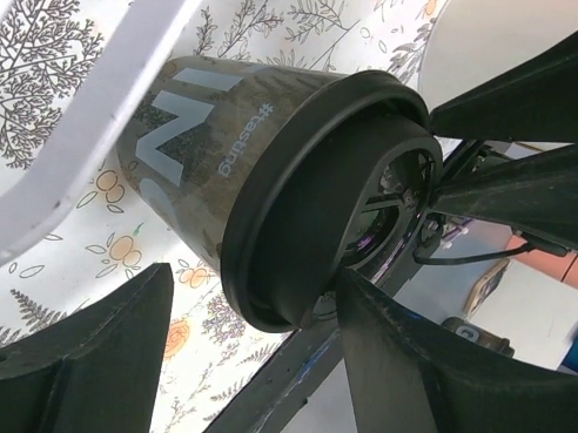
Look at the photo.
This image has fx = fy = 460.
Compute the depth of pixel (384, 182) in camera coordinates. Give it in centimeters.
roughly 13.9 centimeters

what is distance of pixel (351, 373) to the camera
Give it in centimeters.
roughly 12.1 centimeters

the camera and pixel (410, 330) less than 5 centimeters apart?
no

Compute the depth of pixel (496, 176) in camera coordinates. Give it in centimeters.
roughly 14.6 centimeters

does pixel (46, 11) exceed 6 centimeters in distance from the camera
yes

